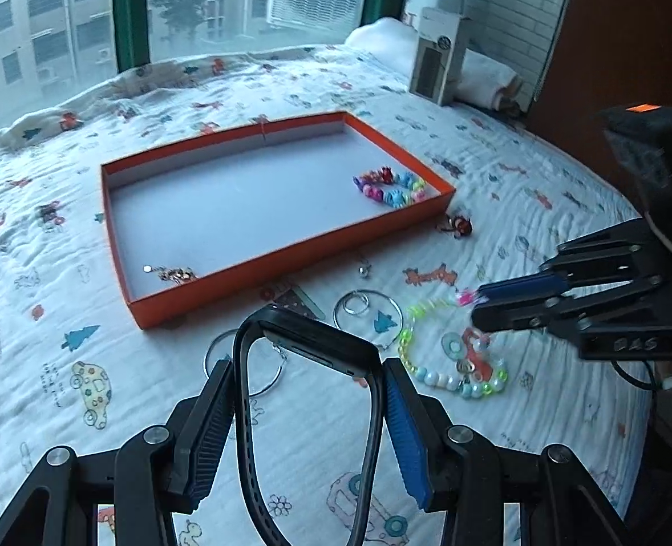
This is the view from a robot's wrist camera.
The camera depth at pixel [533, 344] is 24.7 centimeters.
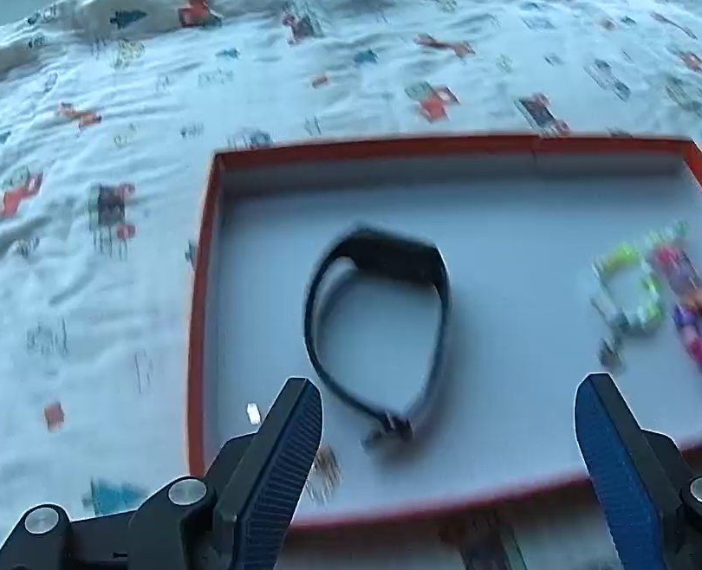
The camera depth at pixel [614, 395] is 10.0 centimeters.
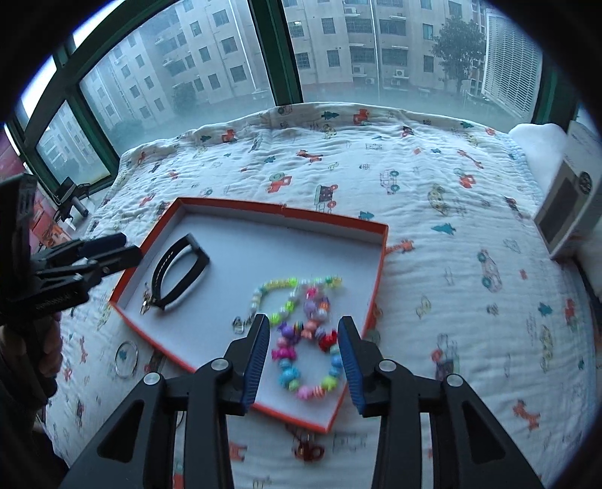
The camera depth at pixel [365, 156] is 32.7 centimeters.
